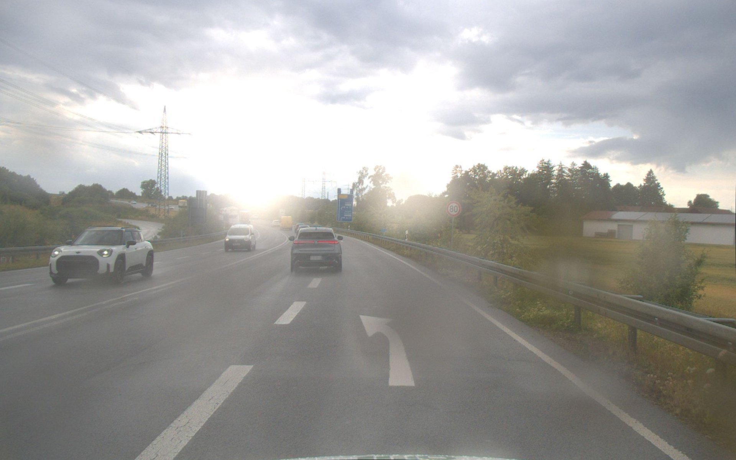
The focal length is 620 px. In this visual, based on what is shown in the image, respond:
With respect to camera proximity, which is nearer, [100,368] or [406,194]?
[100,368]

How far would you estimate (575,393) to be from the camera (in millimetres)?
5789

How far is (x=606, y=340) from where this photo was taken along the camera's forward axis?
29.1ft

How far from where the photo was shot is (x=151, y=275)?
19977 mm

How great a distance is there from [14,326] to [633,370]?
8898mm

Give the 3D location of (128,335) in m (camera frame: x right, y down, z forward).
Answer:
(-3.48, 1.48, 8.77)

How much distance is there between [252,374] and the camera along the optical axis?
6483 mm

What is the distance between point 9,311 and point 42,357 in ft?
16.8

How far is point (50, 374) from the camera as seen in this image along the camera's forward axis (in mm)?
6424

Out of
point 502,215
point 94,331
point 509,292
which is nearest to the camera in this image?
point 94,331

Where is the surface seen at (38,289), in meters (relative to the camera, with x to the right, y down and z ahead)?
(-8.22, 1.48, 15.17)

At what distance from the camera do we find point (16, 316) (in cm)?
1050

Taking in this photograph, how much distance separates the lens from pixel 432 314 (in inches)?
429

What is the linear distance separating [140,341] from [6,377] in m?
2.05

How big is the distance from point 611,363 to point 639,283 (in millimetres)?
17412

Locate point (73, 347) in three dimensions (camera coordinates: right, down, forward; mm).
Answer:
(-3802, 1456, 7832)

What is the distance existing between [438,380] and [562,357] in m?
1.89

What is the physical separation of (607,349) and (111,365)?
5687 millimetres

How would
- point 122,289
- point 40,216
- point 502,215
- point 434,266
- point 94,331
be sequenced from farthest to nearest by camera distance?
1. point 40,216
2. point 502,215
3. point 434,266
4. point 122,289
5. point 94,331

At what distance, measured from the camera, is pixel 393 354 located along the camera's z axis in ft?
23.9

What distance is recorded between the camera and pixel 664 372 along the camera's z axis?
21.9ft

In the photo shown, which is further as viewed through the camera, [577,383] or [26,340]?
[26,340]

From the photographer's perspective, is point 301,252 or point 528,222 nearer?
point 301,252
